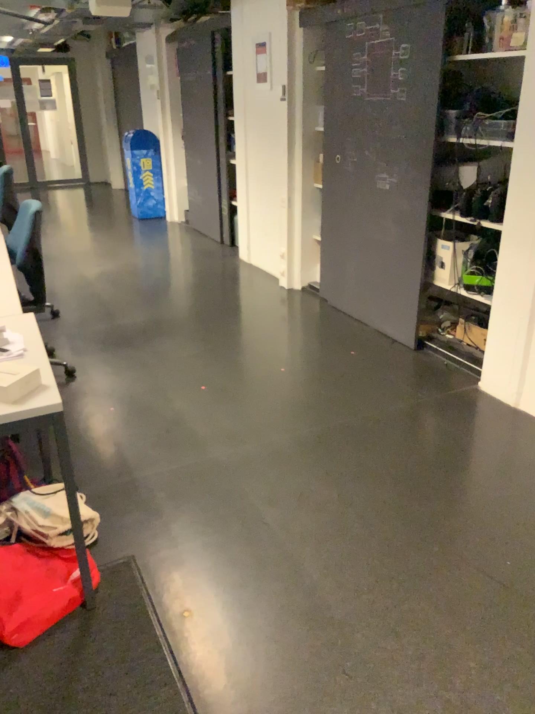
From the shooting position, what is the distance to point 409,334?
370 centimetres

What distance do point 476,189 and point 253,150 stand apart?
7.22 ft

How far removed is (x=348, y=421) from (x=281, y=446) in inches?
15.6

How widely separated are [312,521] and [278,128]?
3.31 metres

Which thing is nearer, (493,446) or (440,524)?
(440,524)

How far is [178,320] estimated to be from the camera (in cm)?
424

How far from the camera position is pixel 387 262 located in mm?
3754

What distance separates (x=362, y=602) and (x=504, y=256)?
1857 millimetres

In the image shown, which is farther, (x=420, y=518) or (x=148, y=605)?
(x=420, y=518)

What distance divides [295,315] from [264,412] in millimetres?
1446

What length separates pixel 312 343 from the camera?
12.6ft

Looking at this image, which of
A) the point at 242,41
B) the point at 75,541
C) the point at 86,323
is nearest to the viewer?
the point at 75,541

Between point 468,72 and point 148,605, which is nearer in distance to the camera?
point 148,605

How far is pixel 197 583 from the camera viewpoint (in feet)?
6.37

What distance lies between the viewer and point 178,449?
2.70 metres

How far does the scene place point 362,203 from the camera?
12.7 ft

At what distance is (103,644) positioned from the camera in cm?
173

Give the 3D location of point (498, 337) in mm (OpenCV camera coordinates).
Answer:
(1169, -59, 3000)

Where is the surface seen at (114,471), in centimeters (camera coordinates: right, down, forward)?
(-65, 52, 254)

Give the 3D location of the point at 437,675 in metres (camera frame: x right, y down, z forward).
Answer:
(0.47, 0.89, 1.63)

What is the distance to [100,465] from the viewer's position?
2.58 m

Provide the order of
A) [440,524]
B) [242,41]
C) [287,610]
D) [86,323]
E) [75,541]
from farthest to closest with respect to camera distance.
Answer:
[242,41] > [86,323] > [440,524] > [75,541] > [287,610]

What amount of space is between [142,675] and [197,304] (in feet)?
10.4
